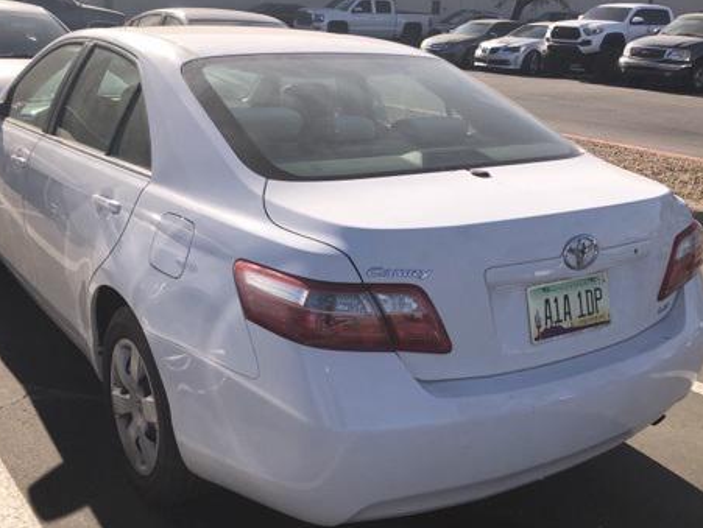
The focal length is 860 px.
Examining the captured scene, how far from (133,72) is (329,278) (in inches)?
59.3

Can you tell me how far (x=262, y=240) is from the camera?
7.86 ft

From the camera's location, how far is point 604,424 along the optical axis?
8.59 ft

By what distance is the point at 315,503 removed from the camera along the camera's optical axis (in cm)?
232

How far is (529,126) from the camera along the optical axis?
350 centimetres

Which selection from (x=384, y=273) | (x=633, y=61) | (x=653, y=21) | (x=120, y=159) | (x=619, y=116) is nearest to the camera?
(x=384, y=273)

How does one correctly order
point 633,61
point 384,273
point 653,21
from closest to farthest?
point 384,273 < point 633,61 < point 653,21

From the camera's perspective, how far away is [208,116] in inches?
113

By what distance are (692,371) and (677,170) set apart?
21.1ft

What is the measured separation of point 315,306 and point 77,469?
1.55 metres

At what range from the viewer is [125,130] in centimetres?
324

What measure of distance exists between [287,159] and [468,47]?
23865 millimetres

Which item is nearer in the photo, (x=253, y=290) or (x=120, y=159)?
(x=253, y=290)

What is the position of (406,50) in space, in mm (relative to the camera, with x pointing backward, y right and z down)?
(-3876, 244, -953)

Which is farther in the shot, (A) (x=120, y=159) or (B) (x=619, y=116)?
(B) (x=619, y=116)

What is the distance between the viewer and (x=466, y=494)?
8.01 feet

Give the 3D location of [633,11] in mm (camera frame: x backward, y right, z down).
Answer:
(-23996, 7811, -6987)

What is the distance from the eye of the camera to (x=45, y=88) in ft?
13.7

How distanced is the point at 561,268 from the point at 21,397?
8.25 feet

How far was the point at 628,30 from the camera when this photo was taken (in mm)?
23689

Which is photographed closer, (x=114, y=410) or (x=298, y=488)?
(x=298, y=488)

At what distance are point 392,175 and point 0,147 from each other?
2478mm

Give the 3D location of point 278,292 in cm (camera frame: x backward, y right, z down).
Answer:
(-230, -19, 7)
